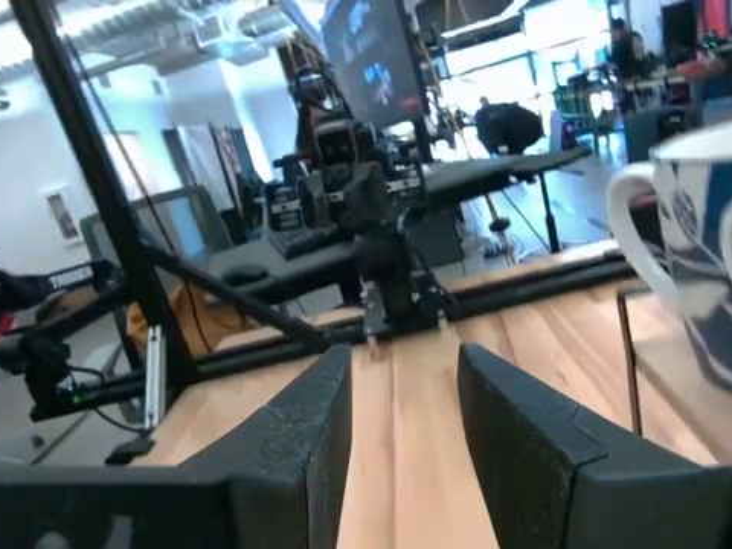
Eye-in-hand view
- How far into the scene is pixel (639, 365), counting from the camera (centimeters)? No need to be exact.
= 27
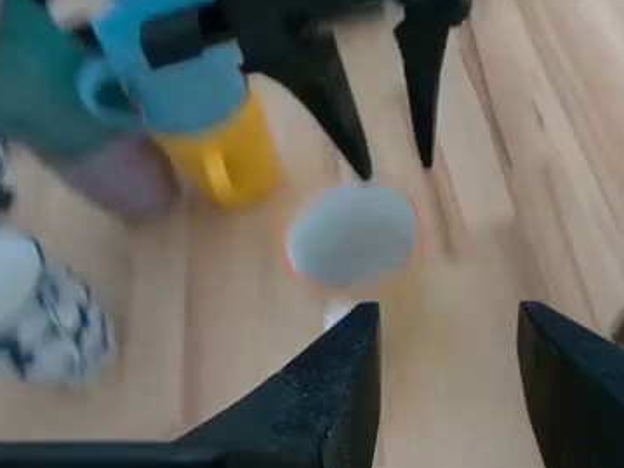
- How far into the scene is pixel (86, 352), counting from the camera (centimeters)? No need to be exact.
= 43
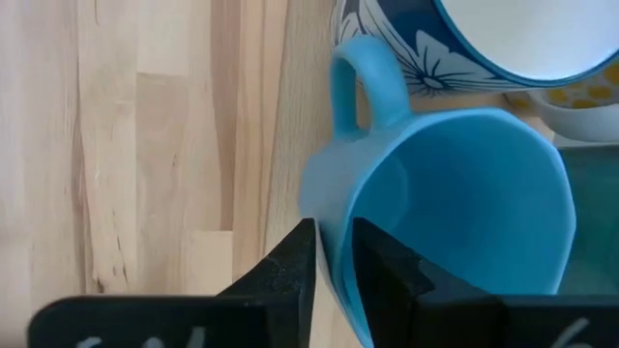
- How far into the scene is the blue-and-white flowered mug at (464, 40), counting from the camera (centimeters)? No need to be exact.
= 8
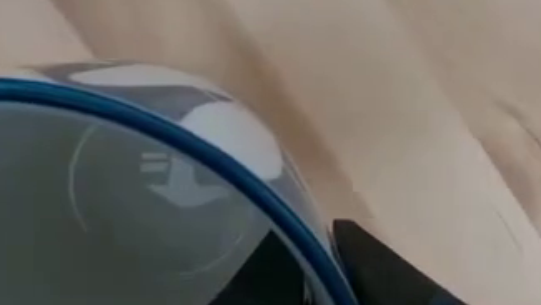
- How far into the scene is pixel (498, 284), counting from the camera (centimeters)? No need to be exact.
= 18
